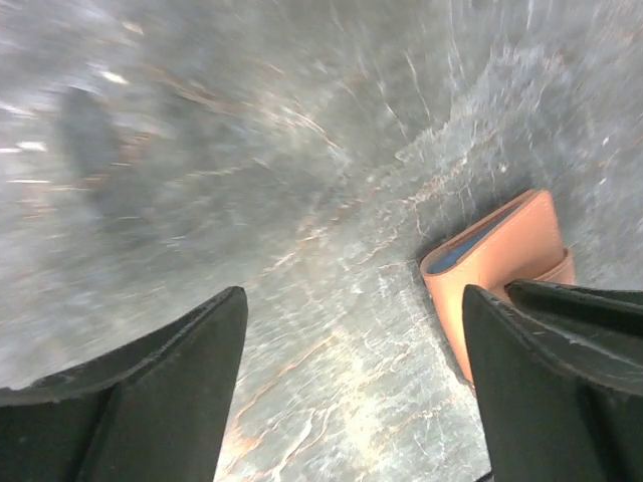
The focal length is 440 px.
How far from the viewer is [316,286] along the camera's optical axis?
19.0 cm

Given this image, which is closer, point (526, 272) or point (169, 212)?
point (169, 212)

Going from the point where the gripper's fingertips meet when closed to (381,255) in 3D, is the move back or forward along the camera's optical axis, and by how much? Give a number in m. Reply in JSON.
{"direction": "forward", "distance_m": 0.048}

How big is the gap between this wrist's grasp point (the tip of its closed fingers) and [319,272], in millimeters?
42

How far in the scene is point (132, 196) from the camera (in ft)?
0.496

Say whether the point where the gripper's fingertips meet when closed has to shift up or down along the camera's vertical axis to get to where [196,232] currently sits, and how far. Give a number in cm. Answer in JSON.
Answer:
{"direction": "up", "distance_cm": 2.2}

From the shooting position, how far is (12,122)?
133 millimetres

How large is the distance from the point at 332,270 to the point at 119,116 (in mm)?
98

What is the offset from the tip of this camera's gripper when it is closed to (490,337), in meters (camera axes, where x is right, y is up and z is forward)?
(0.035, -0.007, -0.034)

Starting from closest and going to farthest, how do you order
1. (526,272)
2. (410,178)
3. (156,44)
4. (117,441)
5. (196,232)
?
(117,441)
(156,44)
(196,232)
(410,178)
(526,272)

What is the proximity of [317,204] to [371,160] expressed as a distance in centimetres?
2.9

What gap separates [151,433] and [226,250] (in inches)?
3.66

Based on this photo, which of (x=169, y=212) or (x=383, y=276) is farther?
(x=383, y=276)

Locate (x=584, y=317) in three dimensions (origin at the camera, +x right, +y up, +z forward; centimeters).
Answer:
(11.5, -3.4, 18.0)

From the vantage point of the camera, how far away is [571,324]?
0.588 ft

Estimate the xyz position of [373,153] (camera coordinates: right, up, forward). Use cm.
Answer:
(2.2, 3.6, 17.7)

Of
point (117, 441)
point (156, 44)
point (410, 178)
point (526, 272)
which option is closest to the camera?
point (117, 441)

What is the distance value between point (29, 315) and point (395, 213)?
141 millimetres

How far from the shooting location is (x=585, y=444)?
66 mm

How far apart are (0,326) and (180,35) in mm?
112

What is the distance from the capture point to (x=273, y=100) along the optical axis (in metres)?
0.156

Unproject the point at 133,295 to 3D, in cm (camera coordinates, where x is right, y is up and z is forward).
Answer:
(-6.8, -2.0, 16.3)

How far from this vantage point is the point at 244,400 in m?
0.198

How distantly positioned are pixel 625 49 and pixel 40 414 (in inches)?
10.60

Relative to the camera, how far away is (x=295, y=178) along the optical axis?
0.169 meters

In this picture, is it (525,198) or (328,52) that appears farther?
(525,198)

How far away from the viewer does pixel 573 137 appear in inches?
8.43
